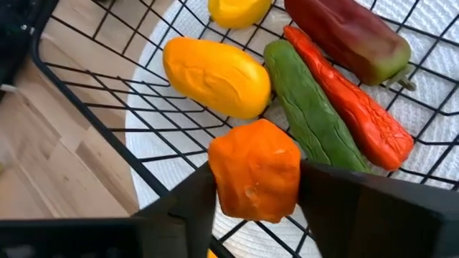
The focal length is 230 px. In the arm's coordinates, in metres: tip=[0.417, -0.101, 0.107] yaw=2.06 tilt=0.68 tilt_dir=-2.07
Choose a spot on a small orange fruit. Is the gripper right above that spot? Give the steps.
Small orange fruit: at (255, 170)
Spot straight below the gripper: (257, 168)
Error right in the picture ≈ 0.005 m
Error up in the picture ≈ -0.001 m
Picture right, in the arm's axes = (cos(yaw), sin(yaw)) = (cos(2.06), sin(2.06)) = (-0.470, 0.883)
Picture up, in the arm's axes = (-sin(yaw), cos(yaw)) = (-0.883, -0.470)
Move = error right × picture right + error up × picture up = 0.005 × (-0.470, 0.883) + (-0.001) × (-0.883, -0.470) = (-0.001, 0.005) m
Target = tip + move = (0.417, -0.101) + (-0.001, 0.005) = (0.416, -0.096) m
Length of the move = √((-0.001)² + 0.005²) = 0.005 m
Lined up (within 0.02 m)? 0.005 < 0.02, so yes
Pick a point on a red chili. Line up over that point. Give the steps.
Red chili: at (350, 107)
Spot straight below the gripper: (257, 168)
Error right in the picture ≈ 0.046 m
Error up in the picture ≈ 0.046 m
Picture right, in the arm's axes = (cos(yaw), sin(yaw)) = (cos(2.06), sin(2.06)) = (-0.470, 0.883)
Picture up, in the arm's axes = (-sin(yaw), cos(yaw)) = (-0.883, -0.470)
Move = error right × picture right + error up × picture up = 0.046 × (-0.470, 0.883) + 0.046 × (-0.883, -0.470) = (-0.062, 0.019) m
Target = tip + move = (0.417, -0.101) + (-0.062, 0.019) = (0.355, -0.082) m
Length of the move = √((-0.062)² + 0.019²) = 0.065 m
Already lined up (within 0.02 m)? 0.065 ≥ 0.02, so no
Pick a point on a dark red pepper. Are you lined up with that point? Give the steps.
Dark red pepper: at (350, 37)
Spot straight below the gripper: (257, 168)
Error right in the picture ≈ 0.050 m
Error up in the picture ≈ 0.101 m
Picture right, in the arm's axes = (cos(yaw), sin(yaw)) = (cos(2.06), sin(2.06)) = (-0.470, 0.883)
Picture up, in the arm's axes = (-sin(yaw), cos(yaw)) = (-0.883, -0.470)
Move = error right × picture right + error up × picture up = 0.050 × (-0.470, 0.883) + 0.101 × (-0.883, -0.470) = (-0.113, -0.003) m
Target = tip + move = (0.417, -0.101) + (-0.113, -0.003) = (0.304, -0.104) m
Length of the move = √((-0.113)² + (-0.003)²) = 0.113 m
Lined up (within 0.02 m)? 0.113 ≥ 0.02, so no
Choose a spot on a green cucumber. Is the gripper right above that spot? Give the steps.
Green cucumber: at (309, 114)
Spot straight below the gripper: (257, 168)
Error right in the picture ≈ 0.017 m
Error up in the picture ≈ 0.043 m
Picture right, in the arm's axes = (cos(yaw), sin(yaw)) = (cos(2.06), sin(2.06)) = (-0.470, 0.883)
Picture up, in the arm's axes = (-sin(yaw), cos(yaw)) = (-0.883, -0.470)
Move = error right × picture right + error up × picture up = 0.017 × (-0.470, 0.883) + 0.043 × (-0.883, -0.470) = (-0.046, -0.005) m
Target = tip + move = (0.417, -0.101) + (-0.046, -0.005) = (0.371, -0.106) m
Length of the move = √((-0.046)² + (-0.005)²) = 0.046 m
Lined up (within 0.02 m)? 0.046 ≥ 0.02, so no
